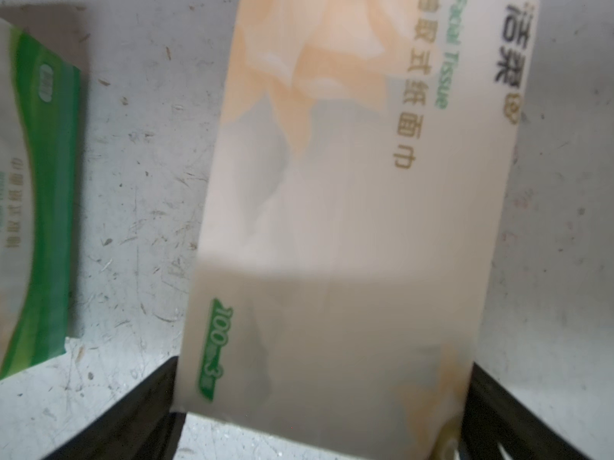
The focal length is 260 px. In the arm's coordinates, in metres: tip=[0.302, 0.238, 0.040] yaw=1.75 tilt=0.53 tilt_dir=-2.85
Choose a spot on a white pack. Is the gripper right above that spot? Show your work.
White pack: at (355, 199)
Spot straight below the gripper: (314, 339)
Gap right in the image ~ 0.014 m
Gap up in the image ~ 0.056 m
Image right, in the arm's axes = (cos(yaw), sin(yaw)) = (cos(1.75), sin(1.75)) = (-0.178, 0.984)
Image up, in the arm's axes = (-sin(yaw), cos(yaw)) = (-0.984, -0.178)
Move = gap right * image right + gap up * image up = 0.014 * (-0.178, 0.984) + 0.056 * (-0.984, -0.178) = (-0.058, 0.004) m
Target = tip + move = (0.302, 0.238) + (-0.058, 0.004) = (0.244, 0.242) m
Length of the move = sqrt((-0.058)**2 + 0.004**2) = 0.058 m
Lined up (within 0.02 m)? 0.058 >= 0.02, so no
